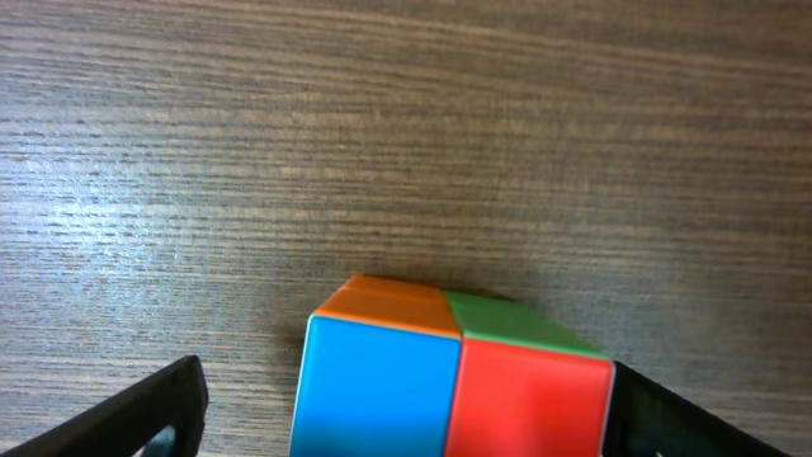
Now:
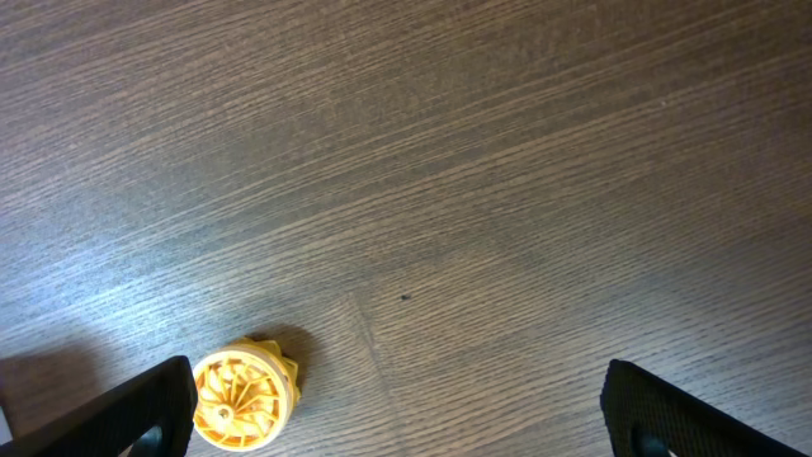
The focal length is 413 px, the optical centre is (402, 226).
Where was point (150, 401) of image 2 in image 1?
on the gripper
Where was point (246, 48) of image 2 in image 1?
[409, 131]
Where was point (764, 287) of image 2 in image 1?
out of view
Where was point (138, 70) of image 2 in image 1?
[205, 85]
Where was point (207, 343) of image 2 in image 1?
out of view
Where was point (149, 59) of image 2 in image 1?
[232, 73]
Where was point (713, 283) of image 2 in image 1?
out of view
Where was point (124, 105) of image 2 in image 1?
[155, 135]
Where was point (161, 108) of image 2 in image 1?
[217, 167]
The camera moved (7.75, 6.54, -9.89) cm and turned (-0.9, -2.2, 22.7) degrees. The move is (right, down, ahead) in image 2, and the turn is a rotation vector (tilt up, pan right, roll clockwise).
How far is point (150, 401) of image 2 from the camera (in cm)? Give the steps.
In image 1: it moves with the camera, so can't triangulate
Estimated depth ≈ 7.8 cm
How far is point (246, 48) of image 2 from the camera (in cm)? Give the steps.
In image 1: (409, 131)
Lens distortion: small
Corrected for the turn = (409, 131) rotated by (0.9, 2.2, -22.7) degrees = (386, 126)
Parallax in x = 386 − 246 = 140 px
Pixels from centre = 386 − 402 = -16 px
Depth = (focal length × move right − pixels from centre × move ahead) / parallax = (413 × 7.75 − (-16) × (-9.89)) / 140 = (3200.75 − 158.24) / 140 = 3042.51 / 140 = 21.7 cm
